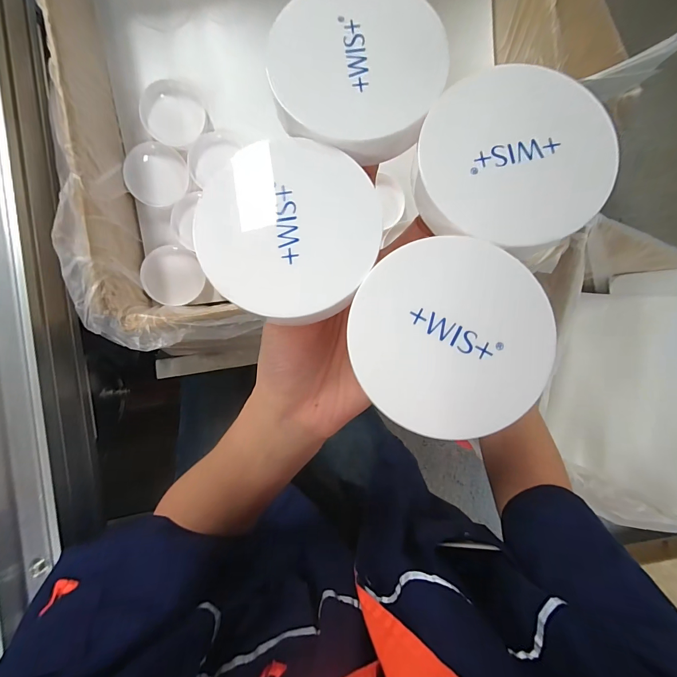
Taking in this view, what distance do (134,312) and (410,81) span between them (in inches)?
13.86

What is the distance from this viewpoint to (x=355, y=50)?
146 millimetres

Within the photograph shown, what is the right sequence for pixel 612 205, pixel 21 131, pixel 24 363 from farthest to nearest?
pixel 612 205 → pixel 21 131 → pixel 24 363

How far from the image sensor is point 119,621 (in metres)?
0.177

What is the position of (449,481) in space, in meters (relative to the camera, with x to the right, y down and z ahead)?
(0.355, 0.460, 1.104)

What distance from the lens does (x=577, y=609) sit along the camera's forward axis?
0.733 feet

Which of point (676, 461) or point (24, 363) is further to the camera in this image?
point (676, 461)

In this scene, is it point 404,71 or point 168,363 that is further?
point 168,363

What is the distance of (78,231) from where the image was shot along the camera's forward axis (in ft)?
1.152

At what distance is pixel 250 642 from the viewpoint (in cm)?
22.4

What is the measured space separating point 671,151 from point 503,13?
1.480 m

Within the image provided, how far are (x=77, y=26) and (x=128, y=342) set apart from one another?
0.349 metres

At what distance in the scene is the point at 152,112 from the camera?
439mm

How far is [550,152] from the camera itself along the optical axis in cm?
13.7

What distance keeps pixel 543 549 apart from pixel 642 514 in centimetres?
55.2

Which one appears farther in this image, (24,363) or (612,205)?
(612,205)

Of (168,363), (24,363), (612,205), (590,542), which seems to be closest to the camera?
(590,542)

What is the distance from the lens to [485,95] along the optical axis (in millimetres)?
142

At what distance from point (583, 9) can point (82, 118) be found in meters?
1.432

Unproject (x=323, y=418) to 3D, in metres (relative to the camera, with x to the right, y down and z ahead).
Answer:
(-0.008, 0.043, 0.183)

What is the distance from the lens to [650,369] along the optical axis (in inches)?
30.12

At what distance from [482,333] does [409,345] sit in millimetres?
28

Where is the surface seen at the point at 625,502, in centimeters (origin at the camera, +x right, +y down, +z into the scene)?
(52.7, 30.0, 63.1)
